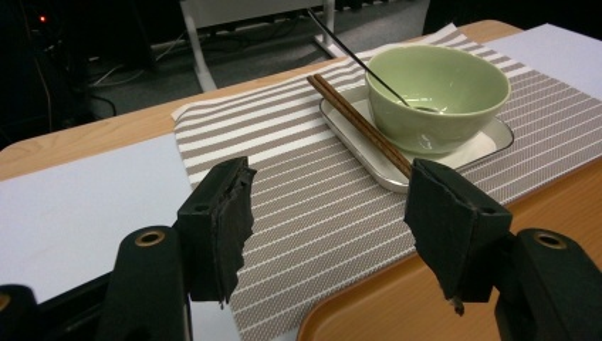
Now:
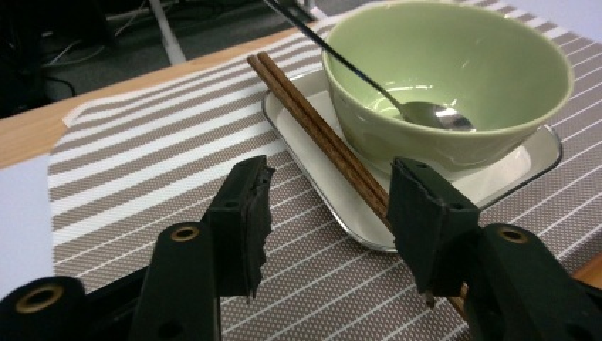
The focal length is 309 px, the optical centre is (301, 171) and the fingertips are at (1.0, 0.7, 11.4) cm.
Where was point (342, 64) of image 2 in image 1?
[377, 81]
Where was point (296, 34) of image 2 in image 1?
[333, 64]
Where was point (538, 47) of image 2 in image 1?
[493, 72]
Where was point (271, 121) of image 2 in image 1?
[327, 116]
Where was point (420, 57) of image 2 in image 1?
[424, 80]
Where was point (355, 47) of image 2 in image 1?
[385, 72]
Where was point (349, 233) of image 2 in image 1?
[379, 180]
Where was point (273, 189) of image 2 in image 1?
[324, 159]
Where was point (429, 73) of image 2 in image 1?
[429, 90]
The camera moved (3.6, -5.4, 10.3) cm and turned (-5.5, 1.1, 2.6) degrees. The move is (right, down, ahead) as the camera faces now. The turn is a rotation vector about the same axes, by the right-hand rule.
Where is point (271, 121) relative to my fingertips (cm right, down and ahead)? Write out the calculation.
Match in image 1: (327, 116)
Lens distortion: small
Corrected for the turn = (327, 116) rotated by (5.5, -1.1, -2.6) degrees = (318, 84)
Parallax in x = 318 - 271 = 47 px
Pixels from centre = 318 - 301 = 17 px
Depth = (focal length * move right - pixels from centre * move ahead) / parallax = (309 * 3.6 - 17 * 10.3) / 47 = (1112.4 - 175.1) / 47 = 937.3 / 47 = 19.9 cm
Right of the camera = (x - centre x) * depth / focal length = (271 - 301) * 19.9 / 309 = -1.9 cm
Down from the camera = (y - centre y) * depth / focal length = (121 - 171) * 19.9 / 309 = -3.2 cm
Offset = (right, down, depth) - fingertips = (-1.9, -3.2, 19.9) - (1.0, 0.7, 11.4) = (-2.9, -3.9, 8.5) cm
Would closing now pinch that exact spot? no
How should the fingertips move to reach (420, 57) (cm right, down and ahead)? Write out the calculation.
Match in image 1: (424, 80)
Lens distortion: small, but the shift is too small to rely on once the turn is undone
Depth: about 20.8 cm
Right of the camera = (x - centre x) * depth / focal length = (420 - 301) * 20.8 / 309 = 8.0 cm
Down from the camera = (y - centre y) * depth / focal length = (57 - 171) * 20.8 / 309 = -7.7 cm
Offset = (right, down, depth) - fingertips = (8.0, -7.7, 20.8) - (1.0, 0.7, 11.4) = (7.0, -8.4, 9.4) cm
Would closing now pinch that exact spot? no
